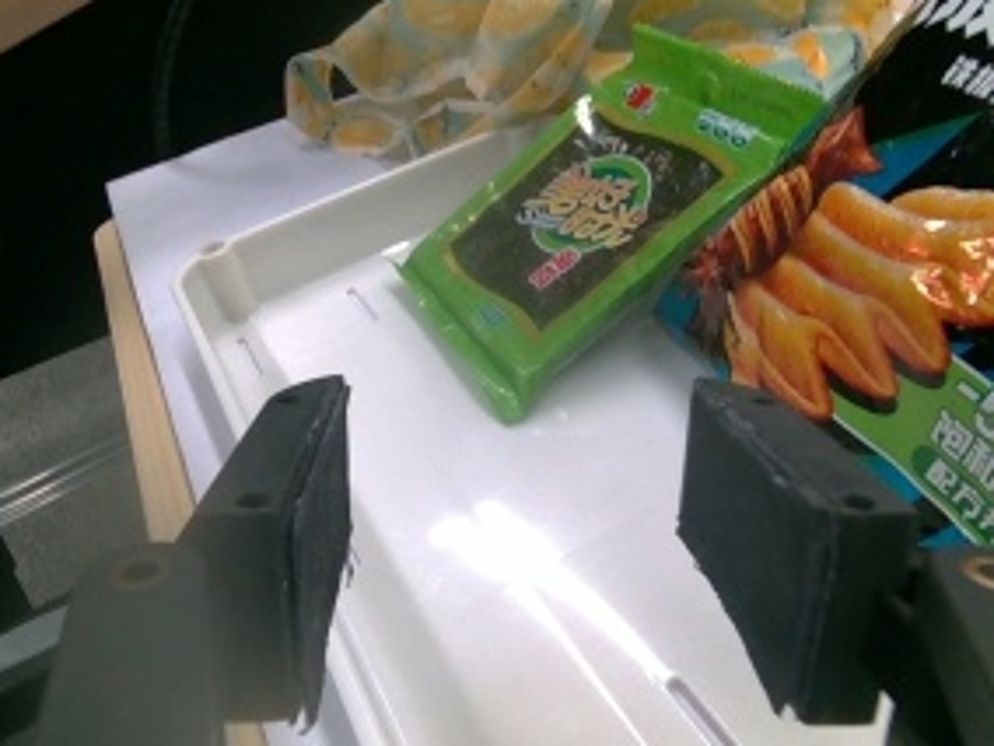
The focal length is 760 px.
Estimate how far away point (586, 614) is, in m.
0.207
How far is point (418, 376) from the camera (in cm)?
29.8
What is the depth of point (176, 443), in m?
0.313
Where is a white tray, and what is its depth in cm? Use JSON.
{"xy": [540, 667], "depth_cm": 19.8}
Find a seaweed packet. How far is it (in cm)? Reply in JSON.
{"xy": [561, 243], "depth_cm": 29.6}
